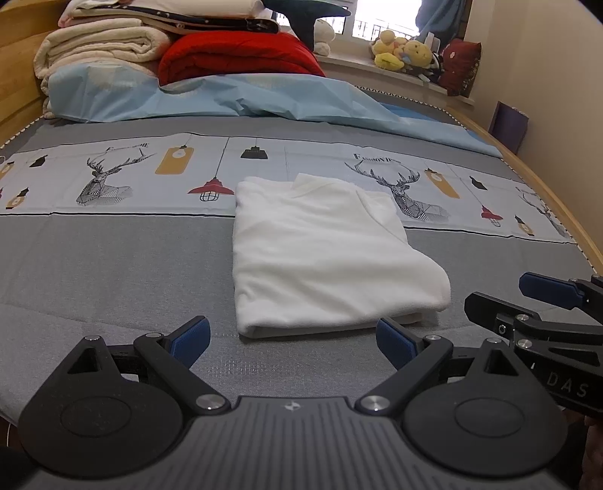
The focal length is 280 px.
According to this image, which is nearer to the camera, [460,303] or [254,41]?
[460,303]

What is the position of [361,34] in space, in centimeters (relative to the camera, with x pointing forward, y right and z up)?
(167.8, 52.6, 172.8)

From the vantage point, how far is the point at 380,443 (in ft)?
0.142

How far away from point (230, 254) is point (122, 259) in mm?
152

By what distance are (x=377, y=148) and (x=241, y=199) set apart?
46.9 centimetres

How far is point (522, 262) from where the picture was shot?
0.437 metres

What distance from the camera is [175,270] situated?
0.332 metres

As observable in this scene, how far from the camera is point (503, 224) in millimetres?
528

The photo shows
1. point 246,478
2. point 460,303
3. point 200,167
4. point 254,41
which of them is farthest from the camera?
point 254,41

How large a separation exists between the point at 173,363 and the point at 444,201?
611mm

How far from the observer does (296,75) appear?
744mm

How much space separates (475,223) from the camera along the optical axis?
1.658ft

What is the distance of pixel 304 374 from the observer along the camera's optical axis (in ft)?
0.852

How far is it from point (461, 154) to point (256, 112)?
0.701 meters

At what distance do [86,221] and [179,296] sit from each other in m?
0.242

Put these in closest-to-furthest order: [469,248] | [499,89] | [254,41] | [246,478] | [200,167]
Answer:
[246,478], [469,248], [200,167], [254,41], [499,89]

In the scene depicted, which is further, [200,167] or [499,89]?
[499,89]

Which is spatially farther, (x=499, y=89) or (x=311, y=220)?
(x=499, y=89)

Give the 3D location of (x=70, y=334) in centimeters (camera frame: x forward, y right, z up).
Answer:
(23.9, -26.1, -9.5)

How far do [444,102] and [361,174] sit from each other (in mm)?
1211

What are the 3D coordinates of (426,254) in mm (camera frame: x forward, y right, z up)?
(415, 210, -1)

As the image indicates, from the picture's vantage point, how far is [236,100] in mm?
732

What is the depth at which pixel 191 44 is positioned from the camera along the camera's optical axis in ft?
2.159
